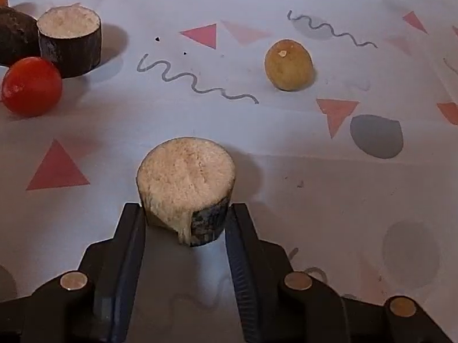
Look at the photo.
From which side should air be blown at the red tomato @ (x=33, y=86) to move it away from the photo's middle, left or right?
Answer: right
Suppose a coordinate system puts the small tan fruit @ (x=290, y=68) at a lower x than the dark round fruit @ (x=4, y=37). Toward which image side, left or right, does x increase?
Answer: left
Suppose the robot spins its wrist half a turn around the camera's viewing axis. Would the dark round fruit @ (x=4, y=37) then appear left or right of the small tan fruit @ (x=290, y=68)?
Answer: right
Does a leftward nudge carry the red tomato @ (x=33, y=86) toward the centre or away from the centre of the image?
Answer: away from the centre
